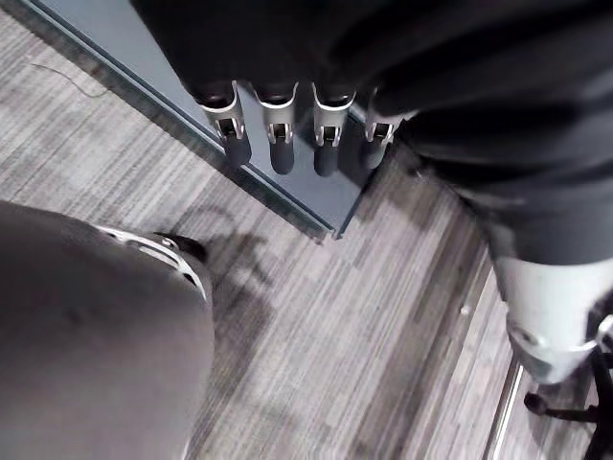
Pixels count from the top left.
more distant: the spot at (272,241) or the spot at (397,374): the spot at (397,374)
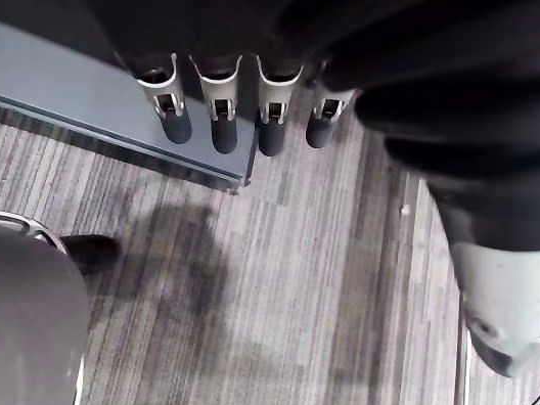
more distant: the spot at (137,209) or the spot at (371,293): the spot at (371,293)
